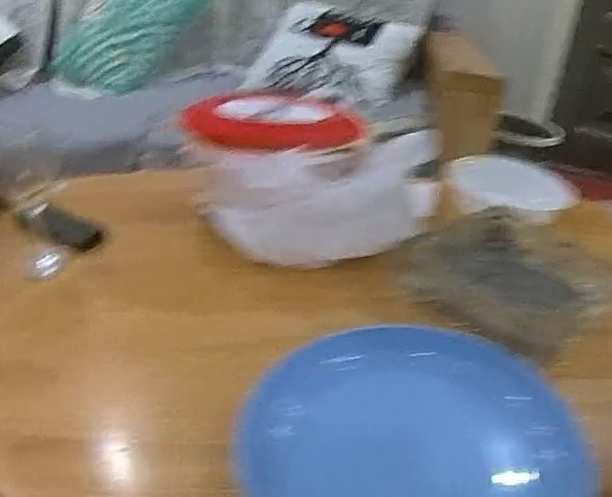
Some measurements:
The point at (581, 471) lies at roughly 25.6cm from the camera.
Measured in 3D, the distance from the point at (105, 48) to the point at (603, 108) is 180.7cm.
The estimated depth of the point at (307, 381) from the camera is 33.4cm.
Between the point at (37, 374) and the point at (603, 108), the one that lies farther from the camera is the point at (603, 108).
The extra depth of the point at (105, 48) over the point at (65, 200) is 86.2cm.
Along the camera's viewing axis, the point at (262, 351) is 39.0cm out.
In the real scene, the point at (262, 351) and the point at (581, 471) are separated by 23.2cm, point to point.
